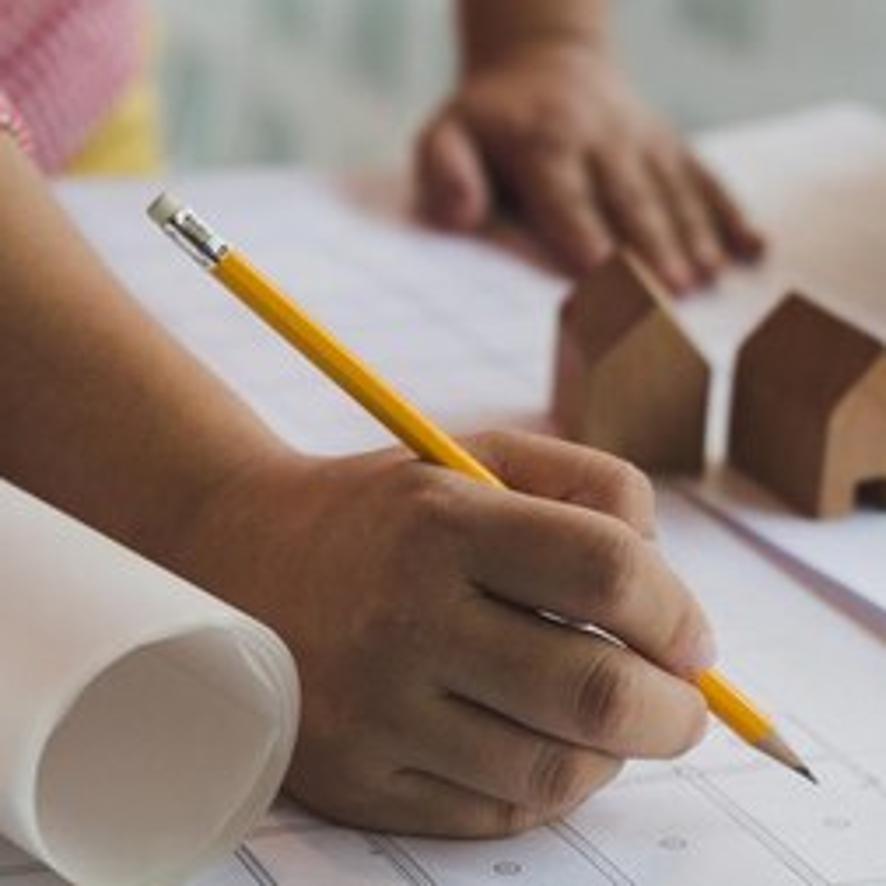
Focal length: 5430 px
[request] How far back from the spot at pixel (x=309, y=499) is the spot at pixel (x=85, y=57) along the optical axis? Give it in cm.
[reply] by 53cm
[request] How far back from the spot at pixel (x=786, y=621) is the spot at pixel (x=485, y=239) along the optical axis? Give it in cm.
[reply] by 29cm
[request] For this image, determine the depth of the yellow pencil @ (x=407, y=425). Give it in cm.
[reply] It's about 130cm away.
[request] What's the distance between the spot at pixel (x=786, y=621) and the spot at pixel (x=85, y=57)? Give it in cm.
[reply] About 50cm.
